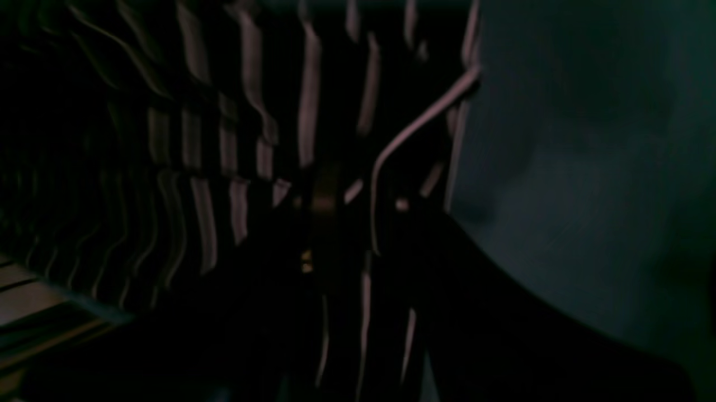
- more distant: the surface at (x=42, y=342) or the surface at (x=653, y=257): the surface at (x=42, y=342)
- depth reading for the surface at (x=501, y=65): 0.141 m
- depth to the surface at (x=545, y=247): 0.146 m
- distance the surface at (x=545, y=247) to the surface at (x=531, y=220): 0.014 m
